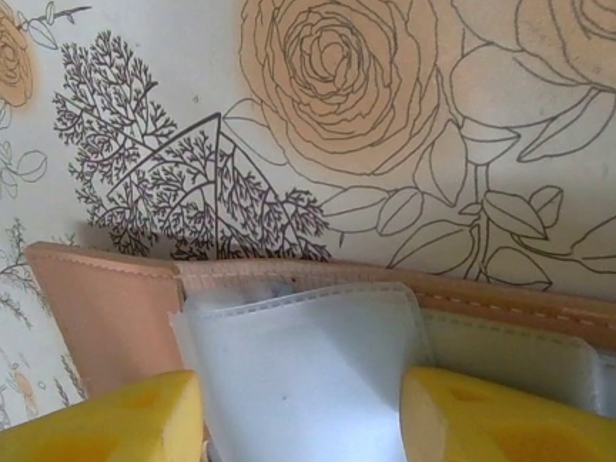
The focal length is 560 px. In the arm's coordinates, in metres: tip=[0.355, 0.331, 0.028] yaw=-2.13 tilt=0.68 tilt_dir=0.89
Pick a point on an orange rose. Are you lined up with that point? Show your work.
Orange rose: at (354, 33)
Going straight down, the gripper lands at: (308, 393)
Gap right in the picture ≈ 0.000 m
Gap up in the picture ≈ 0.058 m
Picture right, in the arm's axes = (cos(yaw), sin(yaw)) = (cos(-2.13), sin(-2.13)) = (-0.531, -0.848)
Picture up, in the arm's axes = (-sin(yaw), cos(yaw)) = (0.848, -0.531)
Move = gap right × picture right + gap up × picture up = 0.000 × (-0.531, -0.848) + 0.058 × (0.848, -0.531) = (0.049, -0.031) m
Goal = tip + move = (0.355, 0.331) + (0.049, -0.031) = (0.404, 0.300) m
Distance to move = √(0.049² + (-0.031)²) = 0.058 m
Lined up (within 0.02 m)? 0.058 ≥ 0.02, so no
